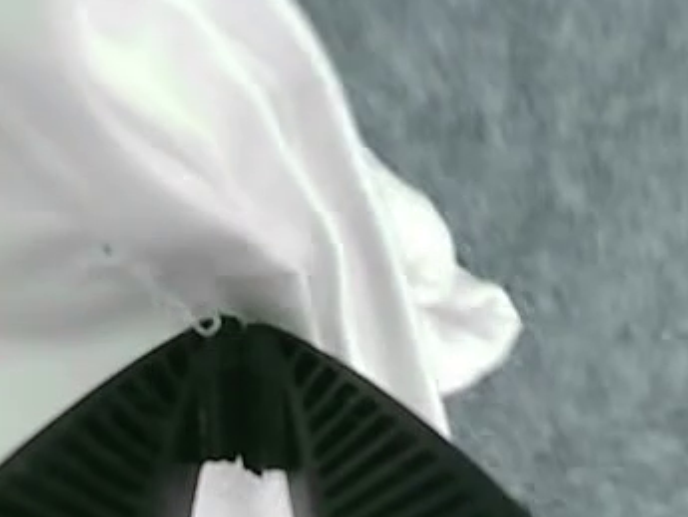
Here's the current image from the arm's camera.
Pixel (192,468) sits 11.0 cm from the camera.
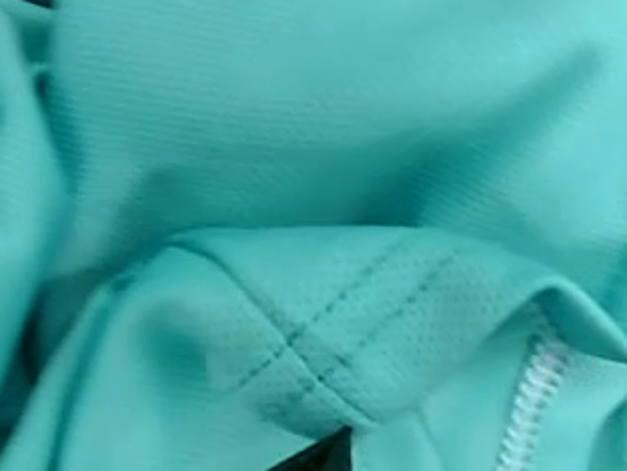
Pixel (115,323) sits 13.7 cm from the camera.
